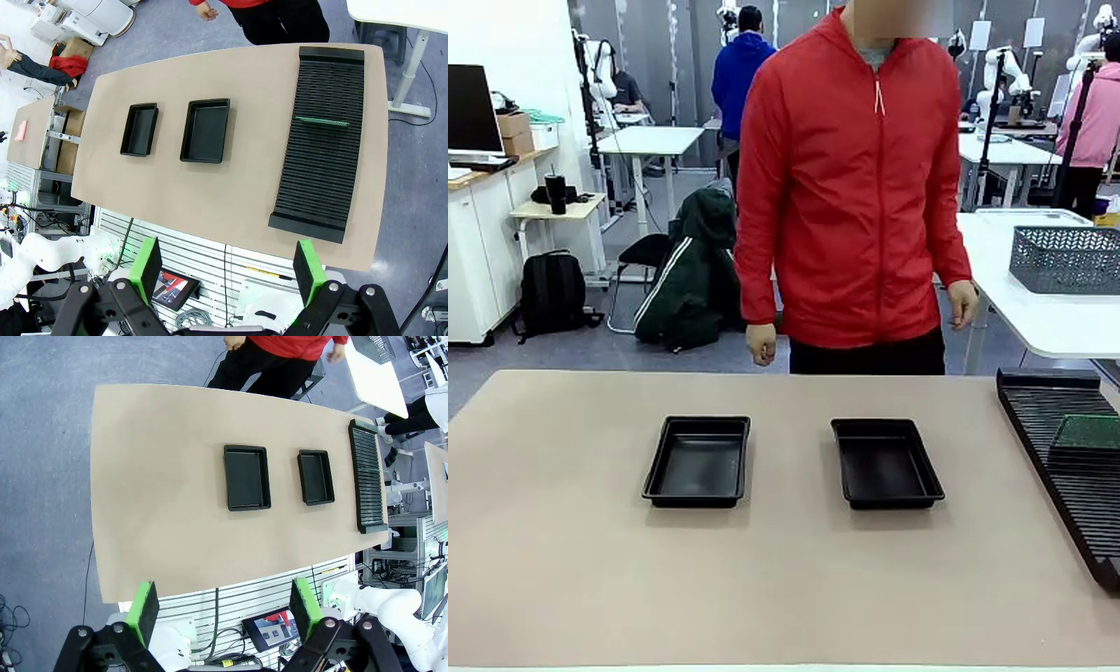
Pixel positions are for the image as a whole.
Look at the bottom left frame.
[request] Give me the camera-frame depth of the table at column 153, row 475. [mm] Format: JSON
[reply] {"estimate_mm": 644}
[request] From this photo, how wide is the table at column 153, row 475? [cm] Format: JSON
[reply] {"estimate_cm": 59.0}
